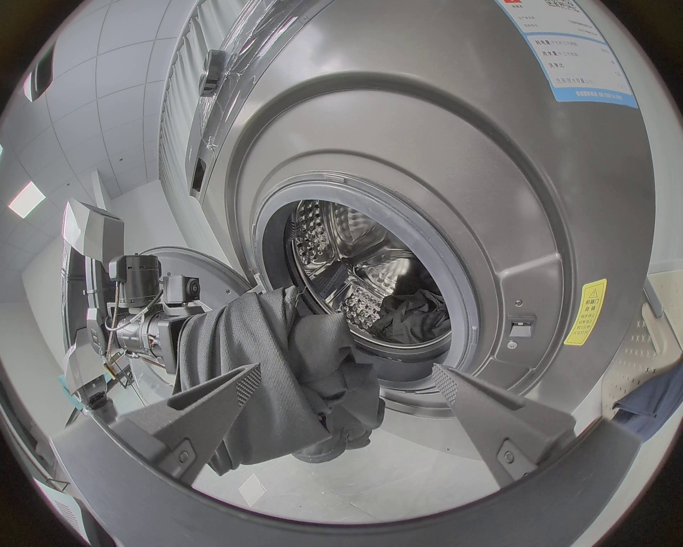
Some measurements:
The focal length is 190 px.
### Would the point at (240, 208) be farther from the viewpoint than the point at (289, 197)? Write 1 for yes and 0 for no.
1

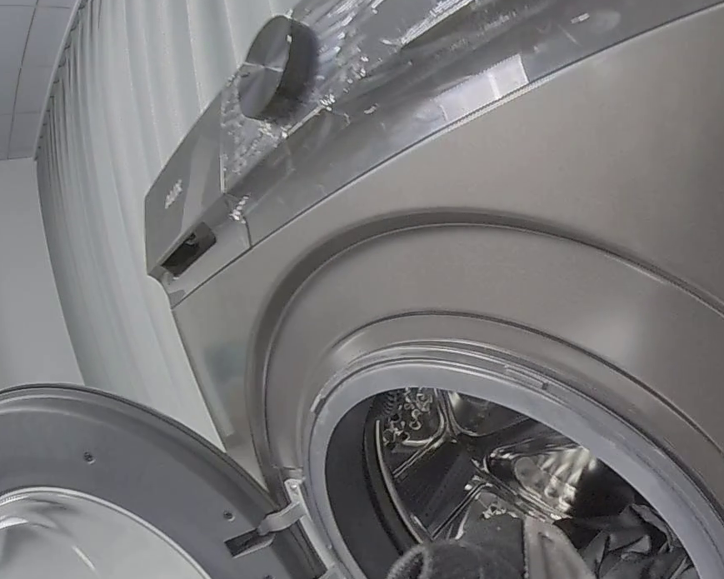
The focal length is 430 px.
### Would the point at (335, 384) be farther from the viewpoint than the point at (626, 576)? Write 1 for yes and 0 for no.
0

